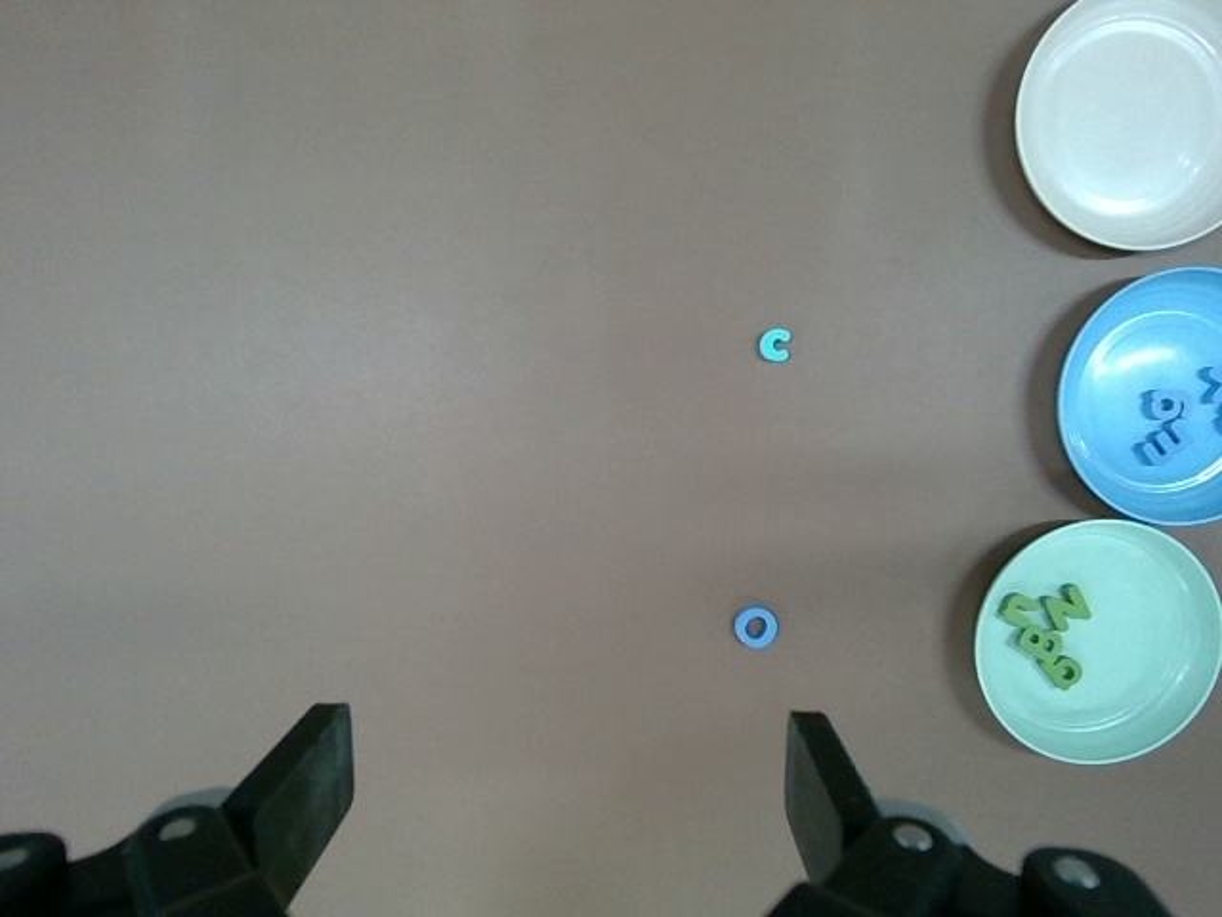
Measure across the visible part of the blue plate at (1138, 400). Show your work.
Actual span ≈ 18.2 cm
Edge pixels: (1139, 281), (1139, 518)
Span in the image = 518 - 281 = 237 px
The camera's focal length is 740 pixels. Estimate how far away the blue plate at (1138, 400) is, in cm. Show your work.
Distance = focal length * actual span / span in the image = 740 * 18.2 / 237 = 56.8 cm
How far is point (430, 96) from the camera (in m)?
0.561
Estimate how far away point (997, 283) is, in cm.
57.8
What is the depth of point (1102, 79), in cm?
55.9
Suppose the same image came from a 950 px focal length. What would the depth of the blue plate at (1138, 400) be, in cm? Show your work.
Distance = focal length * actual span / span in the image = 950 * 18.2 / 237 = 73.0 cm
